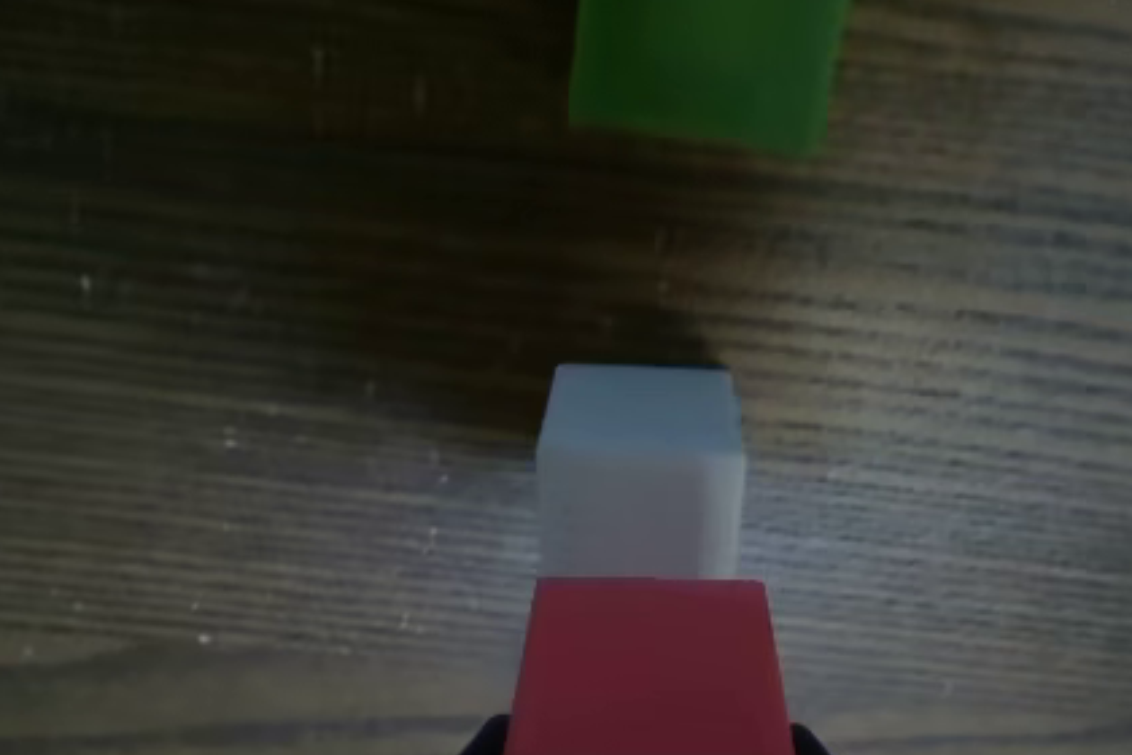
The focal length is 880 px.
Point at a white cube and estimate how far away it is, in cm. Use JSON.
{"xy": [642, 473], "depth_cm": 10.6}
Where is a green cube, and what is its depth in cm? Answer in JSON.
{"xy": [710, 47], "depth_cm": 8.4}
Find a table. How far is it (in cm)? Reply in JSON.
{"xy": [117, 370], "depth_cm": 12.9}
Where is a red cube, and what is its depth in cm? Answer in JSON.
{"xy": [648, 691], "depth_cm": 8.4}
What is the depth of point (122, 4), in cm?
10.6
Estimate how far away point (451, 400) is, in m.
0.131
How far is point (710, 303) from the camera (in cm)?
12.4
